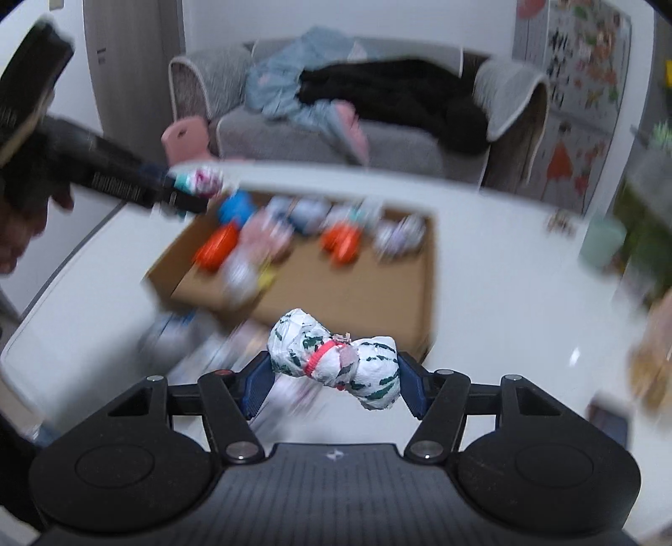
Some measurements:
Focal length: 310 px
The depth at pixel <268, 190> is 46cm.
The distance of pixel <303, 90> from pixel <263, 263> is about 111cm.
As far as I can tell, pixel <471, 434> is 25cm from the camera.
Pixel <477, 106> lies at roughly 93cm from the camera.
Between pixel <471, 434> and pixel <268, 190>, the distance is 42cm.
Relative to the camera, pixel <226, 130> sits at a depth of 118cm.
Seen from the camera, pixel <263, 263> lies at a depth of 39cm.
